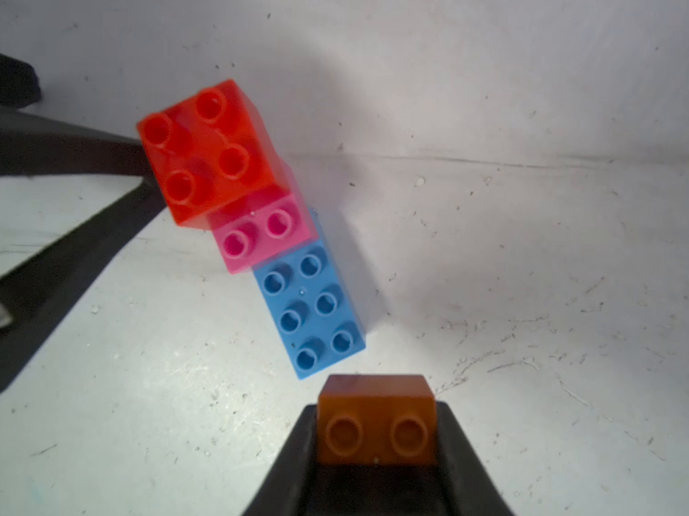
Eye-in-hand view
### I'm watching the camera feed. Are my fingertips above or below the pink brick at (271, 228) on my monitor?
Below

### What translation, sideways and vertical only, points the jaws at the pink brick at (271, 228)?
Left by 3.5 cm and up by 4.7 cm

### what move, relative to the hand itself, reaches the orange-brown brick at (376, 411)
Right by 0.0 cm, up by 1.8 cm and back by 1.0 cm

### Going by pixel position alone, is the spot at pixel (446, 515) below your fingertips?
Yes

